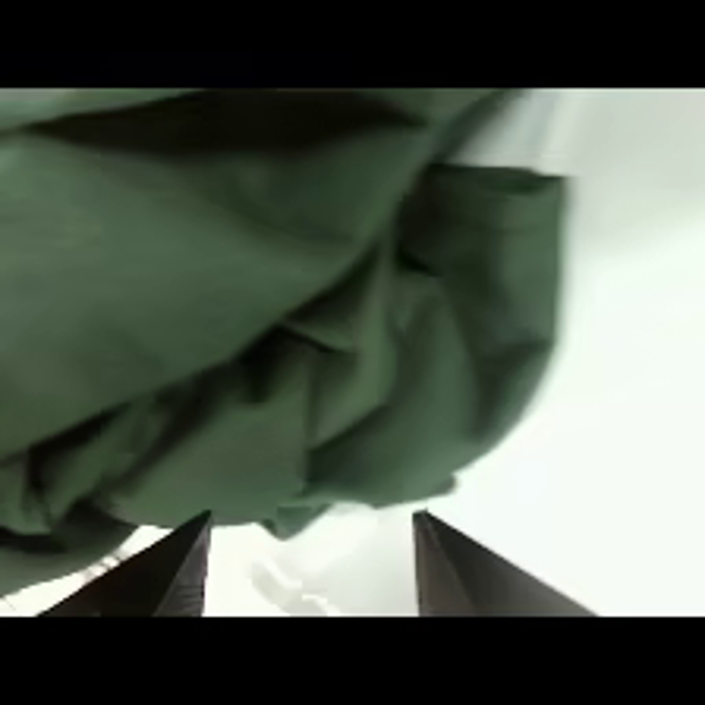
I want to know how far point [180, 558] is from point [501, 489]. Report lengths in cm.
11.1 cm
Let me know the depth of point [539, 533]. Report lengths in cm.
22.1 cm
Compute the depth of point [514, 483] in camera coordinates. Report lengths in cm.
22.2 cm
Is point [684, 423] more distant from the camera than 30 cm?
nope
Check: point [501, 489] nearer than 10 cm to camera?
nope
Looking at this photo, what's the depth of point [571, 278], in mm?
188 mm
